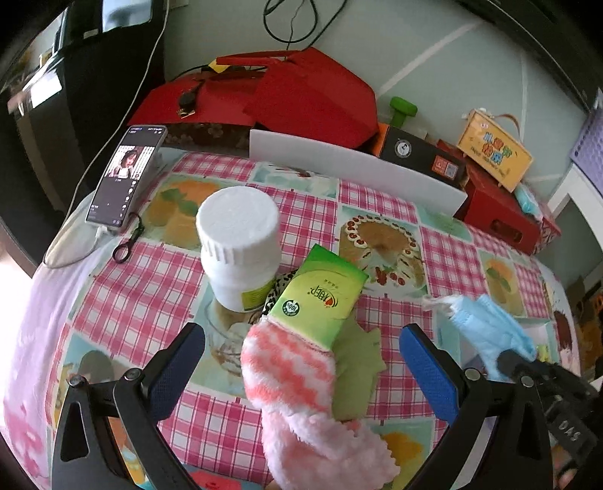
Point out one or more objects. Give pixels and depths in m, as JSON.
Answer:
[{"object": "pink striped fluffy sock", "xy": [290, 373], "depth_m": 0.132}, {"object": "phone", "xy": [126, 177], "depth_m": 0.223}, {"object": "white bottle", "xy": [241, 244], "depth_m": 0.118}]

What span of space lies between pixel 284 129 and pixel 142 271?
0.292m

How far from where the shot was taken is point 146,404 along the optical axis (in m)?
0.053

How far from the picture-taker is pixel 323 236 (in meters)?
0.259

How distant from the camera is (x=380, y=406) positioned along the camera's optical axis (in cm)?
16.2

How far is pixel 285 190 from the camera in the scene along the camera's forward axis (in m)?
0.286

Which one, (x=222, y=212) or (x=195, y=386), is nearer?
(x=222, y=212)

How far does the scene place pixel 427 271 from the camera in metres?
0.255

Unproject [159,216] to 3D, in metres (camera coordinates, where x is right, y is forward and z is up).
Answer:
(-0.168, 0.236, 0.052)

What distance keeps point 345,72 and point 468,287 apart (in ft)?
1.652

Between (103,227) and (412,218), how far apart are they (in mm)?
411

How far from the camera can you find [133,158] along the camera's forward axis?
229 mm

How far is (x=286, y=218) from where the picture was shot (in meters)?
0.263

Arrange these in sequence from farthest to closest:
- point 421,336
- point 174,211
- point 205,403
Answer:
1. point 174,211
2. point 205,403
3. point 421,336

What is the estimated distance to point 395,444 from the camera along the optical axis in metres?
0.139

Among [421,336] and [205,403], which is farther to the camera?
[205,403]

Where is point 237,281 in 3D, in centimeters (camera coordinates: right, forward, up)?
(-4.0, 14.4, -1.4)

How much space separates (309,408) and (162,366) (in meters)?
0.089
